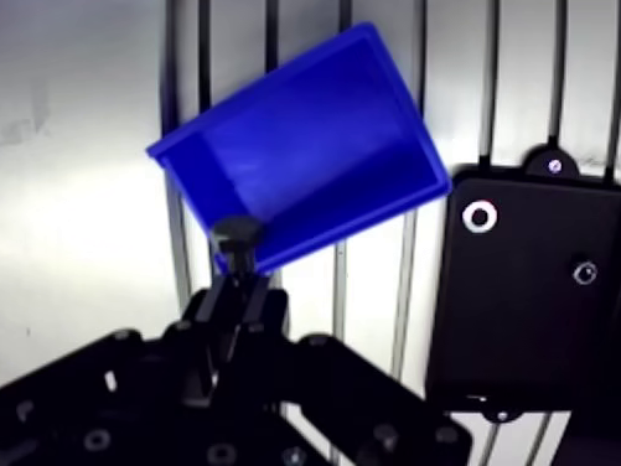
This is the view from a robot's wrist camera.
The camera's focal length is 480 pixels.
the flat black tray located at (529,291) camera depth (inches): 13.2
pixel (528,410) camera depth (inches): 14.1
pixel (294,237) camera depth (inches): 11.7
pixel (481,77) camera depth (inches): 11.5
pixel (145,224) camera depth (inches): 14.1
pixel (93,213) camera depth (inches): 14.3
